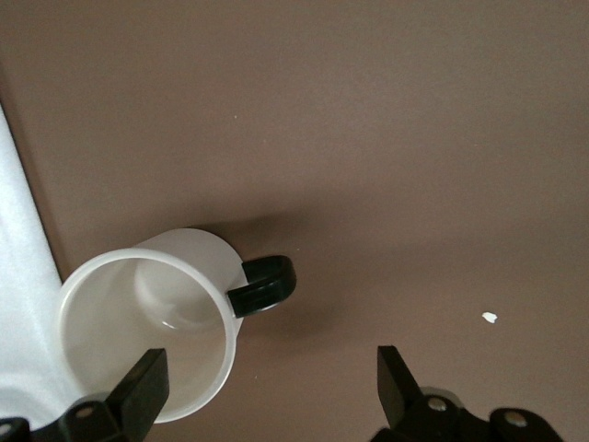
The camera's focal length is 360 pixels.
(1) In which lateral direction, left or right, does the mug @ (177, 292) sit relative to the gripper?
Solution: Left
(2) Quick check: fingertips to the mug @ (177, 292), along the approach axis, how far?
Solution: 10.0 centimeters
